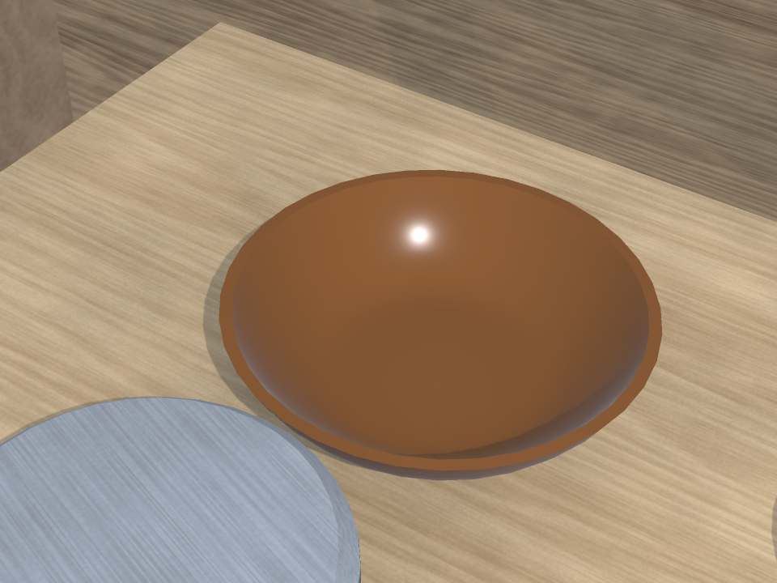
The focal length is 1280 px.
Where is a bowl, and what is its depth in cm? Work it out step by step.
Pixel: (440, 323)
Edges: (220, 325), (661, 325)
Apparent size = 661 - 220 = 441 px
Actual size: about 10.2 cm
Distance from the camera = focal length * actual size / apparent size = 1280 * 10.2 / 441 = 29.6 cm
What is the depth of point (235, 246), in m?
0.356
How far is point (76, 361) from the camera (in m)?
0.321
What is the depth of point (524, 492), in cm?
29.2
